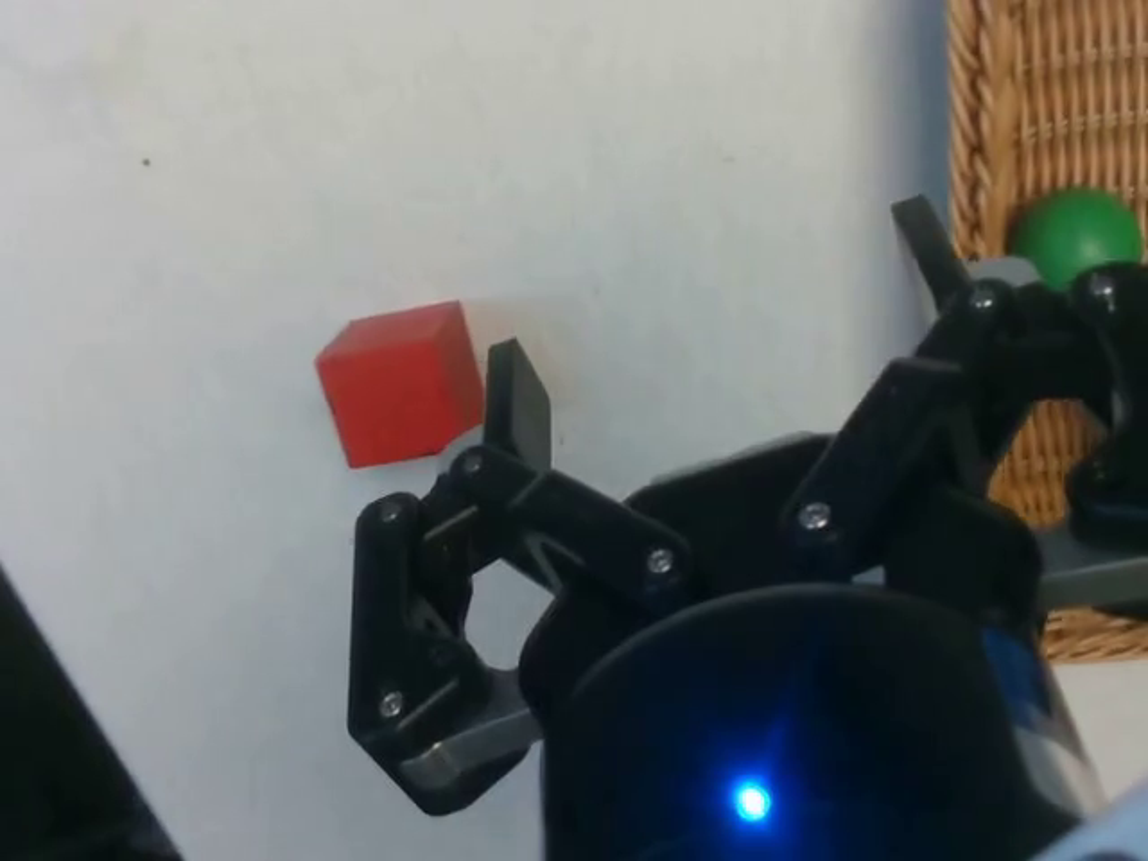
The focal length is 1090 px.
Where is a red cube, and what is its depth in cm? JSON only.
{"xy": [397, 381], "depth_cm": 42.0}
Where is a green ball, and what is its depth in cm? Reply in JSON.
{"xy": [1075, 237], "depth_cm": 36.8}
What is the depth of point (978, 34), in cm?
33.5
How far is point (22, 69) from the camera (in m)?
0.438
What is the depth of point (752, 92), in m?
0.410
